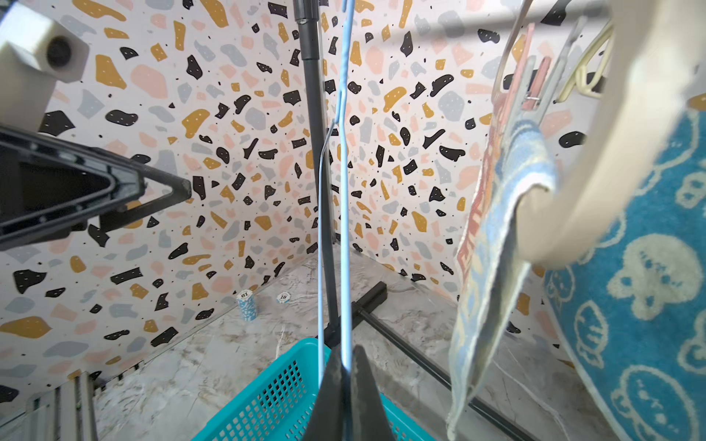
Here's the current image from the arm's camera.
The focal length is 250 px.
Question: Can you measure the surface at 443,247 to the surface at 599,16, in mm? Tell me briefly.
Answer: About 482mm.

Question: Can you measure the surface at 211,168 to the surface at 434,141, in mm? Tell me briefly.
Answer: About 565mm.

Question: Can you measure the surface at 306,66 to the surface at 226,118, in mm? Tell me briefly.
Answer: About 377mm.

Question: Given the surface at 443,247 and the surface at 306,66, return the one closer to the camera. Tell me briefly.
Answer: The surface at 306,66.

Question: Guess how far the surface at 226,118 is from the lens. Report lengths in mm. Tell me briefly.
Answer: The surface at 226,118 sits about 632mm away.

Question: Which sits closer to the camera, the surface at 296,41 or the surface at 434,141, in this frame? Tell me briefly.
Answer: The surface at 434,141, by the look of it.

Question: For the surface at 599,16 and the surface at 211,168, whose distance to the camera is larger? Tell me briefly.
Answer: The surface at 211,168, I'd say.

